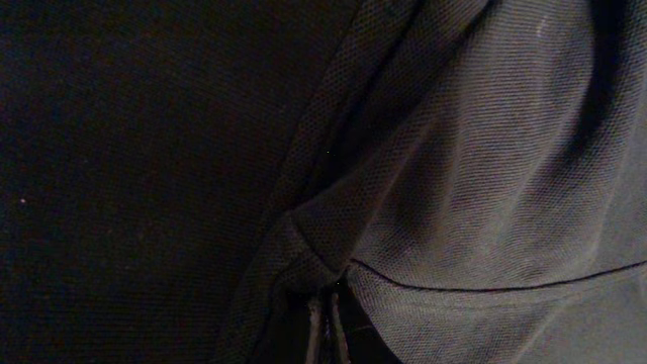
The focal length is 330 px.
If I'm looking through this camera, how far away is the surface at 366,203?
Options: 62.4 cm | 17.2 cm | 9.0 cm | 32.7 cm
9.0 cm
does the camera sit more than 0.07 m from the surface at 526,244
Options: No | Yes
Yes
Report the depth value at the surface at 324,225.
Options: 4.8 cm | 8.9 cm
8.9 cm
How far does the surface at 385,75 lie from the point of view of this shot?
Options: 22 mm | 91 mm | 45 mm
91 mm
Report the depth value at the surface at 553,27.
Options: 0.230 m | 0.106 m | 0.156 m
0.106 m
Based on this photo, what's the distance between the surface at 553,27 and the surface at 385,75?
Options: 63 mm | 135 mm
63 mm
